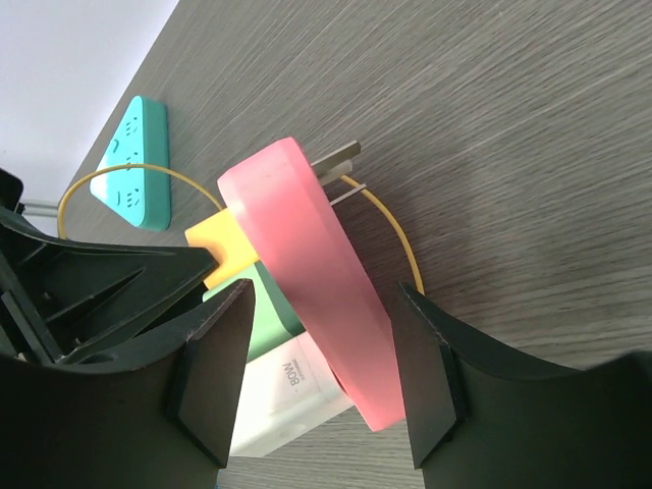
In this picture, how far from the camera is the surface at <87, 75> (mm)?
About 542 mm
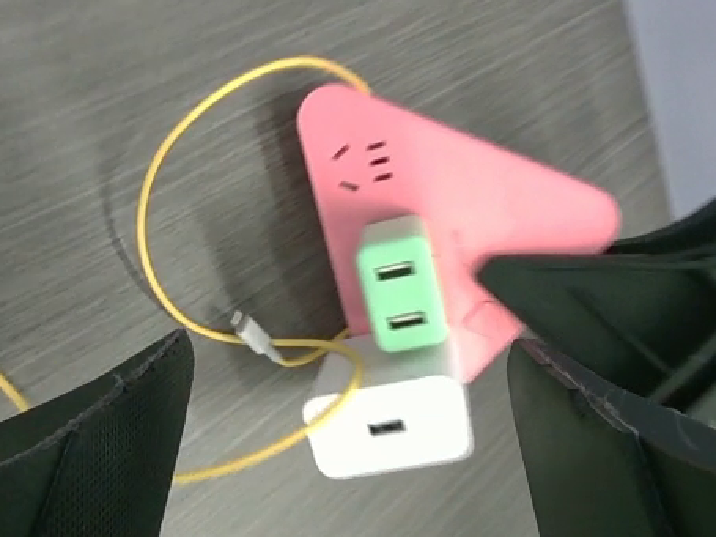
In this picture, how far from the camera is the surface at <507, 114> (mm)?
About 342 mm
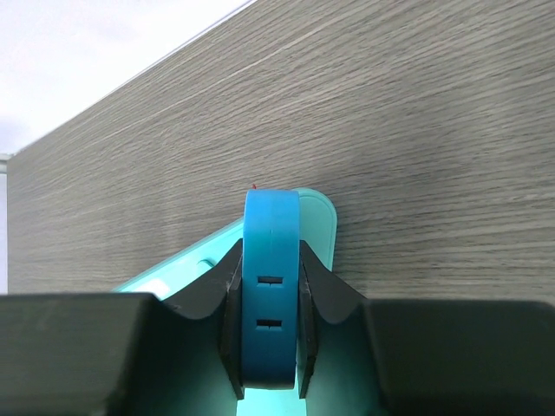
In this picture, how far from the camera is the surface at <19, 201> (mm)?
About 498 mm
